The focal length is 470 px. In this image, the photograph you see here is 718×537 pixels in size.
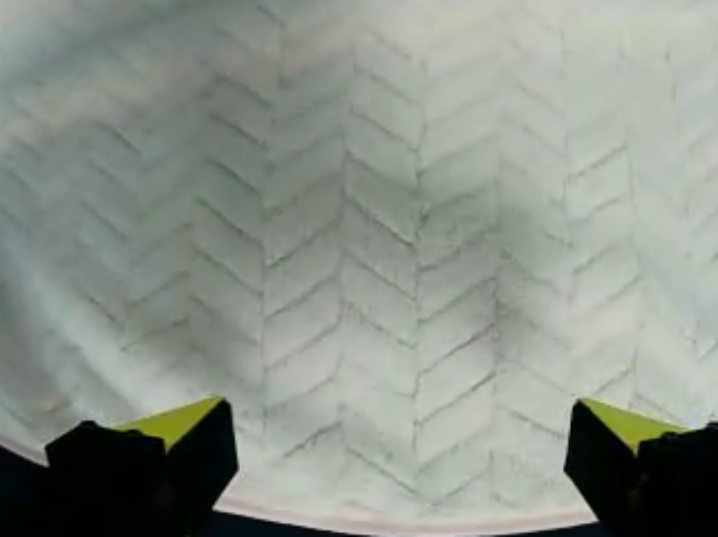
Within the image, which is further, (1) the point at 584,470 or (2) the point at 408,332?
(2) the point at 408,332

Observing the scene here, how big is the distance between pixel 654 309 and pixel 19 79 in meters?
0.303

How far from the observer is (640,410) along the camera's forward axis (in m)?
0.141

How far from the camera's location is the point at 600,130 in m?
0.150

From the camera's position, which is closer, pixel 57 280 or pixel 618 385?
pixel 618 385

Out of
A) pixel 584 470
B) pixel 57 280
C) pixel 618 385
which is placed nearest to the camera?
pixel 584 470

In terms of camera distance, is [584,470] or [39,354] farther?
[39,354]

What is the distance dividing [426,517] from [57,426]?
0.491 ft

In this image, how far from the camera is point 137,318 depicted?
0.159m

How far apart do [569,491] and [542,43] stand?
16.5 centimetres

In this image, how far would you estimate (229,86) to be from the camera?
0.163 metres

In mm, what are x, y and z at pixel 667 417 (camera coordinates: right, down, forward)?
(112, 57, 140)

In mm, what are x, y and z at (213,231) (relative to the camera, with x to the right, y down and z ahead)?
(-51, -12, 159)

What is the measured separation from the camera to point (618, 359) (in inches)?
5.63

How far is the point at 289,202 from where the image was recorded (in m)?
0.157

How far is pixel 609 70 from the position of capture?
0.150 metres

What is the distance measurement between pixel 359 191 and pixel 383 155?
1.5cm

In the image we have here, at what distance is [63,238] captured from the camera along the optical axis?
0.545 ft

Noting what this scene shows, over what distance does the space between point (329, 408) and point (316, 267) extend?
46 mm

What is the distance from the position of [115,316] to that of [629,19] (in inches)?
9.24

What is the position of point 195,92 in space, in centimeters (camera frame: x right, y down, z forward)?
(-6.4, -6.6, 16.5)

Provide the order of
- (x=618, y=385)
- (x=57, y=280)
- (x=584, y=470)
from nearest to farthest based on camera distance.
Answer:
(x=584, y=470) < (x=618, y=385) < (x=57, y=280)

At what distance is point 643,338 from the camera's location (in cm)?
14.3
